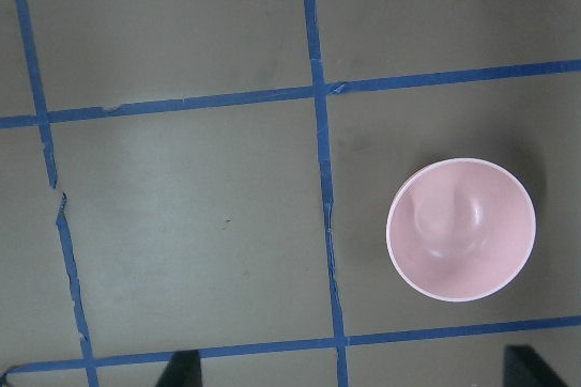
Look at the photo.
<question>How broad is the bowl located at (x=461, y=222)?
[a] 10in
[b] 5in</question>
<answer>[b]</answer>
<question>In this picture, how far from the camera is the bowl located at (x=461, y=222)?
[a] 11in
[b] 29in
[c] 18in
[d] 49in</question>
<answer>[c]</answer>
